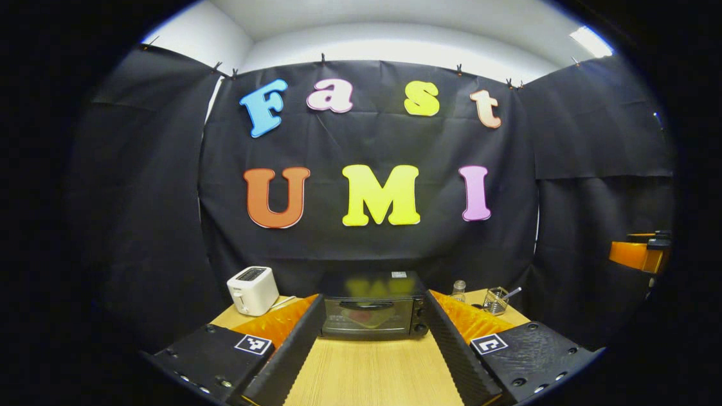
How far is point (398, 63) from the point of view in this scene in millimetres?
901

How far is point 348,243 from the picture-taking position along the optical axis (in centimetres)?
83.4

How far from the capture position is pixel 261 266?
758 millimetres

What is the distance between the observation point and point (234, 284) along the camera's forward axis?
532 millimetres

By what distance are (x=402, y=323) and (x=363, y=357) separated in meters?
0.155

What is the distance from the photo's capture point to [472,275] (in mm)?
824

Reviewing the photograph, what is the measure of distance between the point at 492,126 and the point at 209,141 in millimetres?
1480

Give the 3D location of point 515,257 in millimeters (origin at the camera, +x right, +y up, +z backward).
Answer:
(789, -316, -802)

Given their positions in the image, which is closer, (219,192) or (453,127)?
(219,192)

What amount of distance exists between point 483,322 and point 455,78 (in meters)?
1.341

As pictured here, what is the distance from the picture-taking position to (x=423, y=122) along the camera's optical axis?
2.942 feet

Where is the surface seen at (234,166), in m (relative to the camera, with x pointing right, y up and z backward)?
(-0.583, 0.194, -0.808)

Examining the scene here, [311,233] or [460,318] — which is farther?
[311,233]

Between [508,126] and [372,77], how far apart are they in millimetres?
811

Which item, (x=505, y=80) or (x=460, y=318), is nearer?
(x=460, y=318)

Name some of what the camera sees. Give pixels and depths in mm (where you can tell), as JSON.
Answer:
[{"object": "black electric oven", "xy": [411, 288], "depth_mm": 504}, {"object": "white toaster", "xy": [252, 290], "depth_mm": 543}, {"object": "wooden table", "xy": [372, 378]}]

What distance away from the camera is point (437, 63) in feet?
3.018

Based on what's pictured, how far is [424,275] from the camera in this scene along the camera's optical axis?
83.1cm
